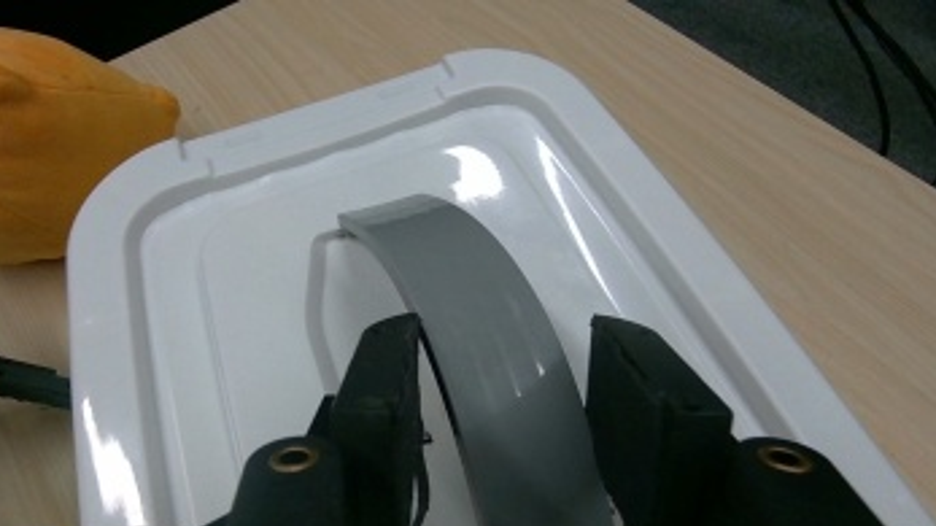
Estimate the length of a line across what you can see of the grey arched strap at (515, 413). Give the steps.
Actual span ≈ 2.2 cm
Opposite edges: (459, 436), (577, 389)
Span in pixels = √((577 − 459)² + (436 − 389)²) = 127 px
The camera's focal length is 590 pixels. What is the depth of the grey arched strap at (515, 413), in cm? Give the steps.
Depth = focal length × actual span / span in pixels = 590 × 2.2 / 127 = 10.2 cm
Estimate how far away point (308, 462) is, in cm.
6.8
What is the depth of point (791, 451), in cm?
6.9
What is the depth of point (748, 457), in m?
0.069
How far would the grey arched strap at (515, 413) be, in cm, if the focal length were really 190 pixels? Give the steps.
Depth = focal length × actual span / span in pixels = 190 × 2.2 / 127 = 3.3 cm
